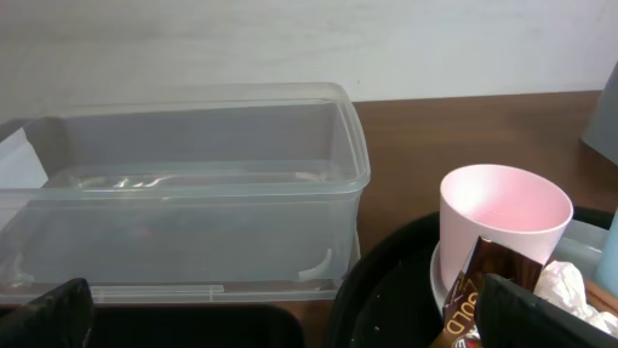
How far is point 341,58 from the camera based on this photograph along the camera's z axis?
59.2cm

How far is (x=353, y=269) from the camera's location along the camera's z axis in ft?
0.993

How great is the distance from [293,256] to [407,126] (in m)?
0.323

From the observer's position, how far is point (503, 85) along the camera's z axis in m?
0.642

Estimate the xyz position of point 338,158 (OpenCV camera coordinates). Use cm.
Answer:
(2.9, -1.6, 39.7)

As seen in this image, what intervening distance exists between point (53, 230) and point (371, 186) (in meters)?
0.300

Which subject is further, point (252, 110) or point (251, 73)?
point (251, 73)

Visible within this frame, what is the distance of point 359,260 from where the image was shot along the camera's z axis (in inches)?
12.30

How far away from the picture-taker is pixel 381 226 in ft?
1.246

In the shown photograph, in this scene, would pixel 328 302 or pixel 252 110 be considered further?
pixel 252 110

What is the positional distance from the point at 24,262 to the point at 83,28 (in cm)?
37.5

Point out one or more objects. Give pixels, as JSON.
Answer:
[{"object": "pink cup", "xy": [504, 224]}]

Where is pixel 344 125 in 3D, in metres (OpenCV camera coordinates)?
(0.030, -0.041, 0.335)

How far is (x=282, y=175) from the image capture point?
1.443 feet

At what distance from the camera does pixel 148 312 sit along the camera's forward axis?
246 millimetres

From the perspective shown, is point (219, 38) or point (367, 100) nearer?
point (219, 38)

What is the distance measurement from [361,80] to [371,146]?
0.499ft

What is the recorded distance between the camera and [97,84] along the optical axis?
57.7 centimetres
